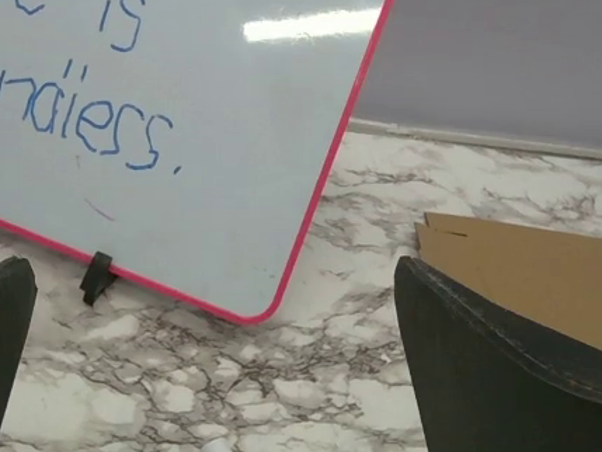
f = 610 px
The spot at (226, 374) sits 454 millimetres from the camera.
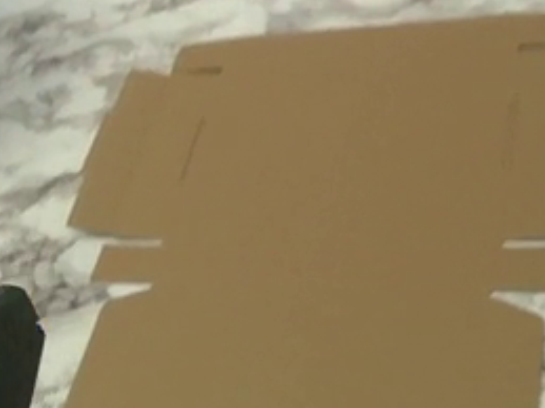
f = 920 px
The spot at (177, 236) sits 539 millimetres from the camera.
